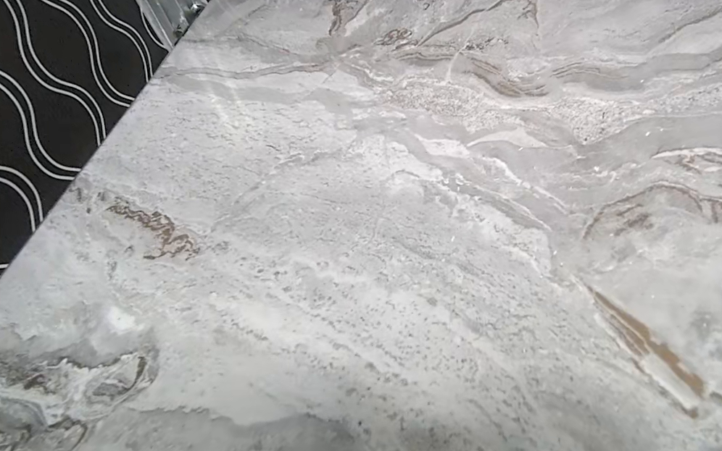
the surface at (409,302) depth estimate - 19 centimetres
the surface at (416,135) z-depth - 25 centimetres
depth reading for the surface at (616,205) - 19 centimetres
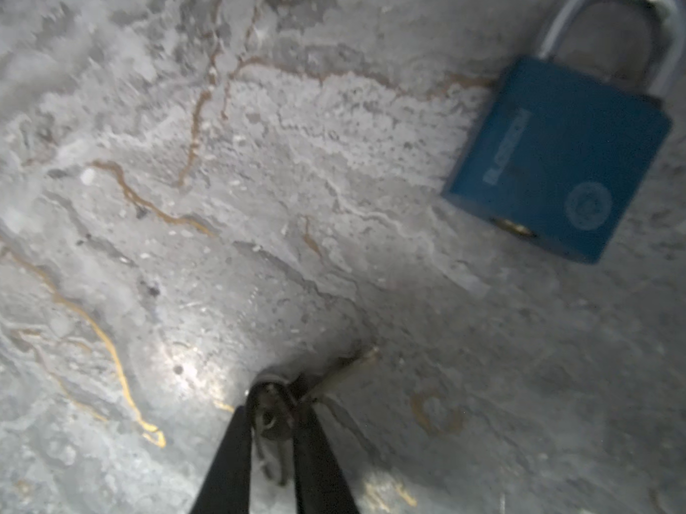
the surface at (524,49) depth estimate - 10 centimetres
the surface at (195,474) z-depth - 10 centimetres
depth reading for the surface at (393,111) - 10 centimetres
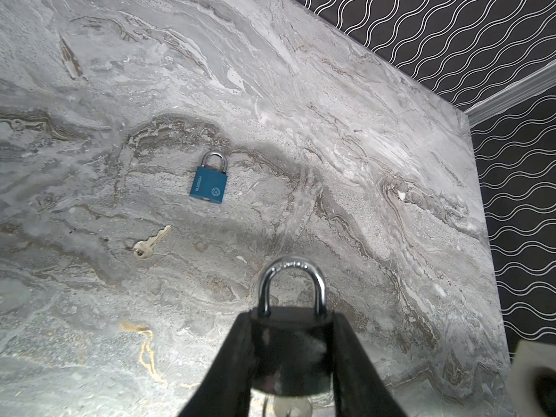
the surface at (181,352) depth estimate - 25 centimetres
the surface at (37,309) z-depth - 22 centimetres
depth reading for the surface at (298,166) - 36 centimetres
